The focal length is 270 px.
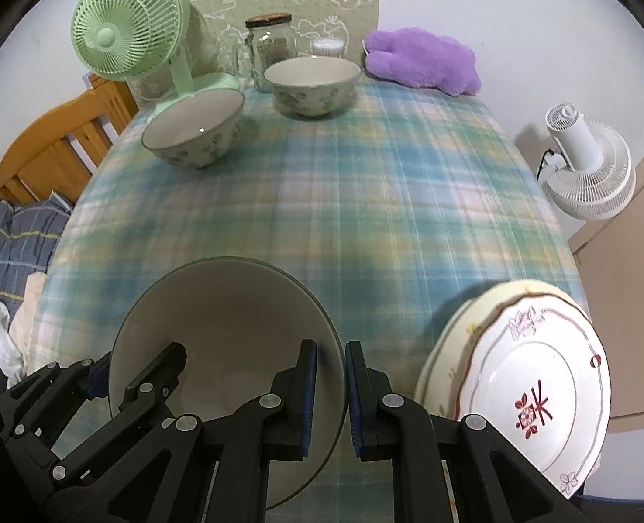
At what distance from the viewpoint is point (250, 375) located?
149 millimetres

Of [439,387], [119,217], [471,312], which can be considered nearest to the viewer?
[439,387]

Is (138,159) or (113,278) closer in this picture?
(113,278)

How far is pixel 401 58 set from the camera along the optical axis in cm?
35.7

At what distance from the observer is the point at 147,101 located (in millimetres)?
458

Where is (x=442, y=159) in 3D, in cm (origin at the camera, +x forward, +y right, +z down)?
(29.3, 14.7, -12.8)

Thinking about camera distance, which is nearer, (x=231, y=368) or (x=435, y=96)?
(x=231, y=368)

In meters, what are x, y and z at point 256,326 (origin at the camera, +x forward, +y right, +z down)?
(0.144, -0.036, 0.036)

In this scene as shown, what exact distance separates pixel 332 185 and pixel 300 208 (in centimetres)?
4.3

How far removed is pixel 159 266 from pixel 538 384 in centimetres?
35.1

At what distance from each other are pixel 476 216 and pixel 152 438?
12.02 inches

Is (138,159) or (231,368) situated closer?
(231,368)

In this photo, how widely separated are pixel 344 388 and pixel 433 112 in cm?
42.0

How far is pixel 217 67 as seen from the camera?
1.405 feet

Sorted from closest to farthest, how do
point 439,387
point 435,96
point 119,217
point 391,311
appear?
point 439,387 < point 391,311 < point 119,217 < point 435,96

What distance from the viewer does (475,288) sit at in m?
0.210

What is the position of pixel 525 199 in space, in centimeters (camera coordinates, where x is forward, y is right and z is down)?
(26.6, 25.8, -8.5)

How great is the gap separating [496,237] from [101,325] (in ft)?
1.362

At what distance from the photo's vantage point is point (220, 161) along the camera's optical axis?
0.969ft

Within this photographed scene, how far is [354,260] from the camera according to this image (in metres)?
0.226

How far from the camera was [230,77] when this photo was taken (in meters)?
0.397

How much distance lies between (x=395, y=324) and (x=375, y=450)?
144 mm

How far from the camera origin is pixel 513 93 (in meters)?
0.430
